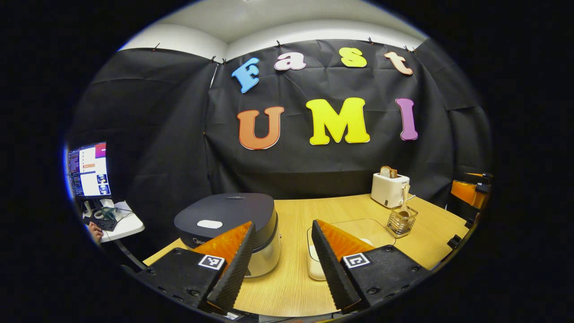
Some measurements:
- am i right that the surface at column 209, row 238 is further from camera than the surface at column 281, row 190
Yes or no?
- no
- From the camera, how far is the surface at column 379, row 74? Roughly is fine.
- About 543 millimetres.
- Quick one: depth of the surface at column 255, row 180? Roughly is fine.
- Estimated at 804 millimetres.
